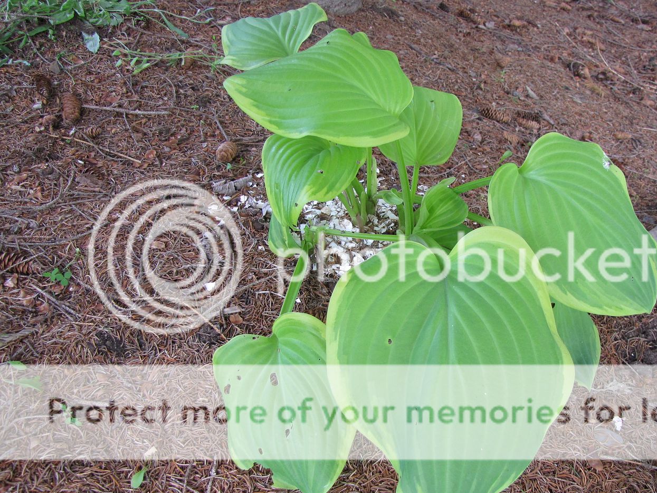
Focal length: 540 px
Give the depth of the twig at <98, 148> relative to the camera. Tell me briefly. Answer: 74.0 cm, roughly.
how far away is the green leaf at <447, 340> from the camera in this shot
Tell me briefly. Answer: About 41.0 cm from the camera.
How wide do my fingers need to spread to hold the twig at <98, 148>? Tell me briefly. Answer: Best guess: 0.4 cm.
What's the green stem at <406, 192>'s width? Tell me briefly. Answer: Around 0.9 cm across.
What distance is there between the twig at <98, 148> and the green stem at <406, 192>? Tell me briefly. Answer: They're about 44.3 cm apart.
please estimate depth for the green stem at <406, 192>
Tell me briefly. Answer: Approximately 61.5 cm.
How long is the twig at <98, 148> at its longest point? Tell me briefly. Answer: close to 13.4 cm
